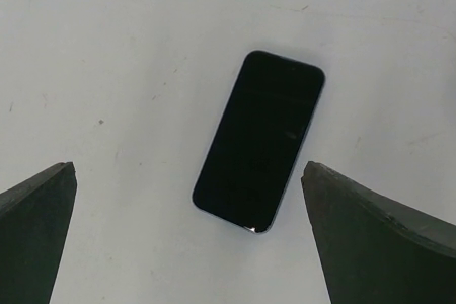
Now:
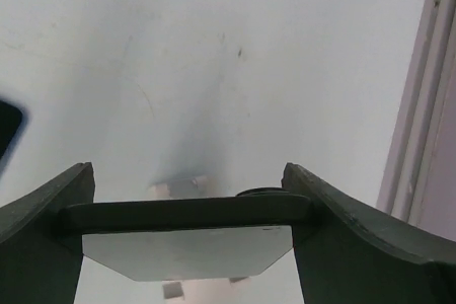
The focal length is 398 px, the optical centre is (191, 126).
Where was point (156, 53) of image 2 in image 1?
out of view
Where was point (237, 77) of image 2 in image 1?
out of view
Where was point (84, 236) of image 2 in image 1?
on the gripper
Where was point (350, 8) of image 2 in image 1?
out of view
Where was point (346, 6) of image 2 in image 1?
out of view
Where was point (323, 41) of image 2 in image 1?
out of view
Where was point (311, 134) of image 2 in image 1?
out of view
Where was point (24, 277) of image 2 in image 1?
on the gripper
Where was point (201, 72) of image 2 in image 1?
out of view
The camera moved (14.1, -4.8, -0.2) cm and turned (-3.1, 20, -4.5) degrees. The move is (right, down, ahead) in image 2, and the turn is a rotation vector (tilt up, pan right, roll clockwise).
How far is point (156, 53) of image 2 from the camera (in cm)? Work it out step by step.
In image 1: out of view, so can't triangulate
Depth ≈ 37.7 cm
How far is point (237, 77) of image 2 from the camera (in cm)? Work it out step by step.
In image 1: out of view, so can't triangulate
Depth ≈ 38.3 cm
